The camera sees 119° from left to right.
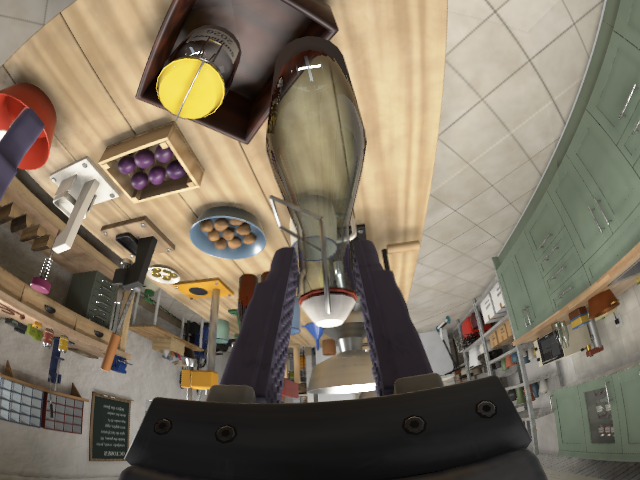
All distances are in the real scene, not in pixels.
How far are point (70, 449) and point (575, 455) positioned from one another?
4120 millimetres

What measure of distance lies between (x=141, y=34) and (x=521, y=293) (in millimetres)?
2779

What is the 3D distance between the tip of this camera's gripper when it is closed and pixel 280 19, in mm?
352

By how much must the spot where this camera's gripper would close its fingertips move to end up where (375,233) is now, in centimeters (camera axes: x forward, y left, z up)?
(63.5, -14.4, 2.7)

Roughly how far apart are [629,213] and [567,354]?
1.34m

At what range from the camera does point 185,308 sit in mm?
3423

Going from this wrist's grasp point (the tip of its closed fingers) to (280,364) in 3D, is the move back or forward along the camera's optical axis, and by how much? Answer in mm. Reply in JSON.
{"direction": "back", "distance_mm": 74}

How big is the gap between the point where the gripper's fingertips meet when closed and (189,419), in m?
0.12

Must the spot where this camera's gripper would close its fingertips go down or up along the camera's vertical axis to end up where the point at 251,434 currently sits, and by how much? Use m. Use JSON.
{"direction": "down", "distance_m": 0.029}

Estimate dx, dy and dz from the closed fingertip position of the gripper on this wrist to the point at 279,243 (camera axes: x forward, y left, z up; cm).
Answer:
(65.1, 11.1, 0.0)

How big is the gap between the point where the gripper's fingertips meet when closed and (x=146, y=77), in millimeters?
317

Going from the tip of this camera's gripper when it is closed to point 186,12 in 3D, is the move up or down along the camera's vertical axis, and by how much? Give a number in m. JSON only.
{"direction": "up", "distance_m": 0.300}

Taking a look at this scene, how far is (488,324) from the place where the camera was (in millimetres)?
3871

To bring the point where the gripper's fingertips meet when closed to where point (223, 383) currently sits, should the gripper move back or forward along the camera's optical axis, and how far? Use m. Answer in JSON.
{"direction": "back", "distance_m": 0.091}

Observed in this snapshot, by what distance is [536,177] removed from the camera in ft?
5.79

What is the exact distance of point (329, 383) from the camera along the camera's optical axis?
0.55 metres

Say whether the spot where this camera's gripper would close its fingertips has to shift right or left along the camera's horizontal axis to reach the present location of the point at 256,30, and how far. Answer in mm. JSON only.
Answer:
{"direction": "left", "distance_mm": 90}

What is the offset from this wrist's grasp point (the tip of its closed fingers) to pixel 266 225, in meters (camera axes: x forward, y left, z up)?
(0.578, 0.134, 0.045)

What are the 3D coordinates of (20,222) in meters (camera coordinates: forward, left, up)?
(1.369, 2.017, 0.118)

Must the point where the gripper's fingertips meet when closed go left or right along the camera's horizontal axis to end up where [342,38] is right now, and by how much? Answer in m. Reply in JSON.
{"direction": "right", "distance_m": 0.029}
